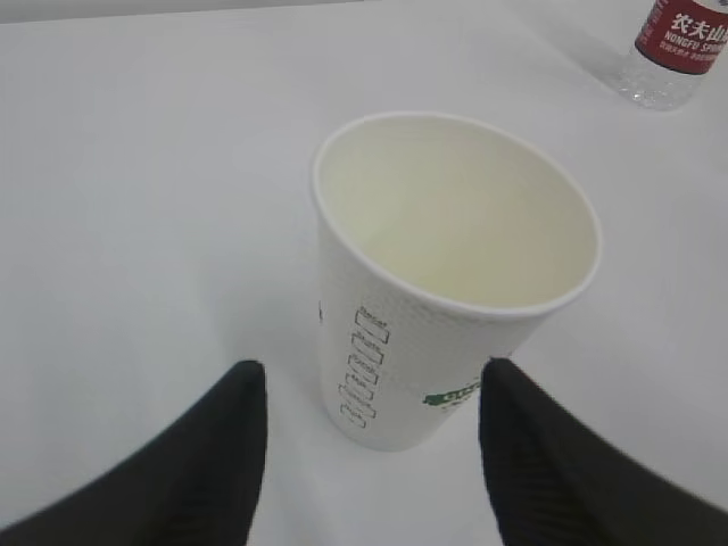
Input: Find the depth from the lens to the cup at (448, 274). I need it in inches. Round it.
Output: 9 inches
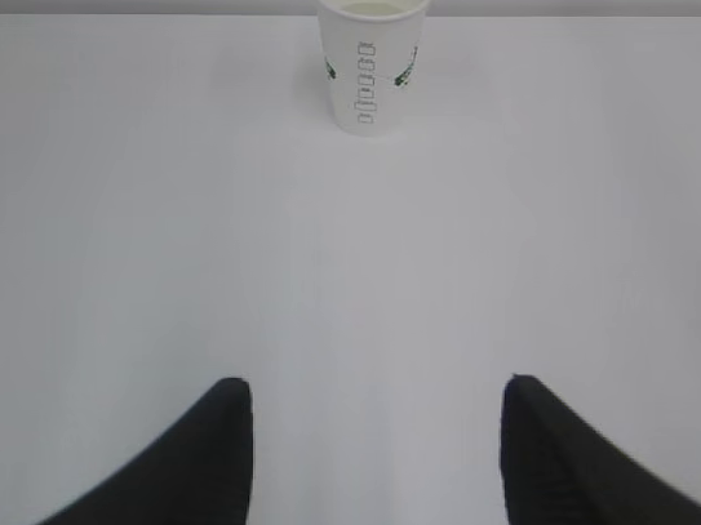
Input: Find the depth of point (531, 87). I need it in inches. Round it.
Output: 22 inches
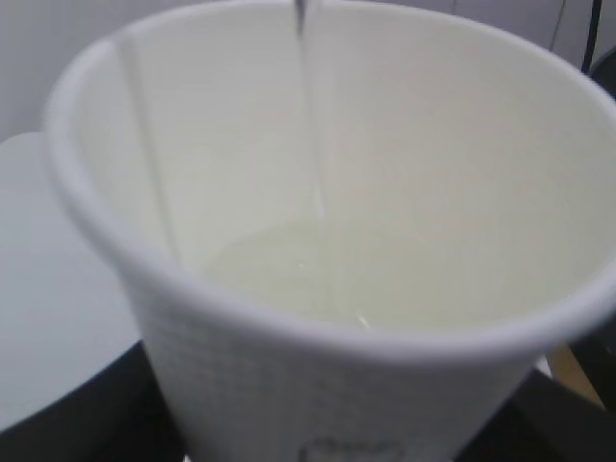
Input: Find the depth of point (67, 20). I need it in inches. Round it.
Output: 20 inches
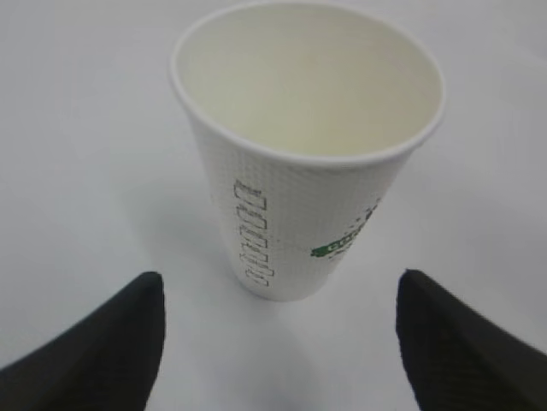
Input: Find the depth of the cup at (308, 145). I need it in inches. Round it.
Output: 8 inches
